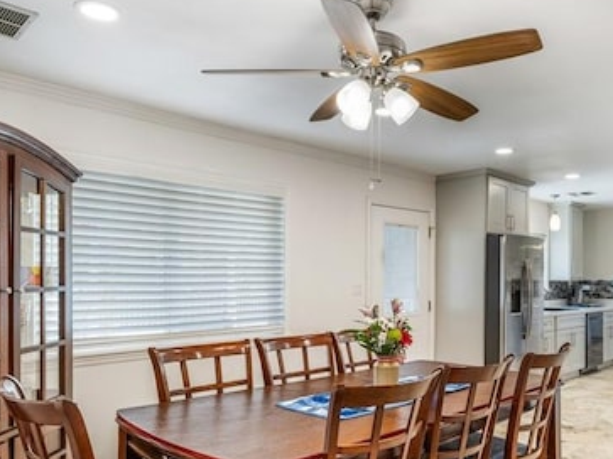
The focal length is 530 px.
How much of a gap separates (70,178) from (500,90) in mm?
2460

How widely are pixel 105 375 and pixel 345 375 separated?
155cm

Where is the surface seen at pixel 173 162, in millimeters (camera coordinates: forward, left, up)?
(3785, 875, 433)

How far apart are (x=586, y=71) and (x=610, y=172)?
2890 millimetres

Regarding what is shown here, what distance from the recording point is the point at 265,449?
5.35 ft

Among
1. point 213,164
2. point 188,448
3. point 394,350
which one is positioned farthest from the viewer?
point 213,164

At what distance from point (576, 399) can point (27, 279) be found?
5.07 metres

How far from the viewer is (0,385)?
172cm

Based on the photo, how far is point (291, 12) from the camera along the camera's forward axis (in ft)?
7.46

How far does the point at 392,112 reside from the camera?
2.18 m

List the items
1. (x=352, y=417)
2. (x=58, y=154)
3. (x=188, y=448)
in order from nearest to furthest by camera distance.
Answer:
(x=188, y=448) → (x=352, y=417) → (x=58, y=154)

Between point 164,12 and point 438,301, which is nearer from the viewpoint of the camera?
point 164,12

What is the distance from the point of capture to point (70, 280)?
10.2 ft

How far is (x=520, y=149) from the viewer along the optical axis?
430 centimetres

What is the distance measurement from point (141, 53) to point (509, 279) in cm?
391

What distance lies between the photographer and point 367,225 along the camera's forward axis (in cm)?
488

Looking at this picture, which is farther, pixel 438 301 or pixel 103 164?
pixel 438 301

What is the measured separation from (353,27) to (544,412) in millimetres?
1890

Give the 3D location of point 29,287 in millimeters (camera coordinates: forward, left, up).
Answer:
(2789, 1343, -301)

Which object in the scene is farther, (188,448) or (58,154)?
(58,154)

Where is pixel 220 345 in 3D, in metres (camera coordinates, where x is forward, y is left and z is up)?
(2.67, 0.42, -0.58)

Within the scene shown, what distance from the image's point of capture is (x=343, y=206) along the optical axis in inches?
186

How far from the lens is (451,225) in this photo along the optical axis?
5.44 meters
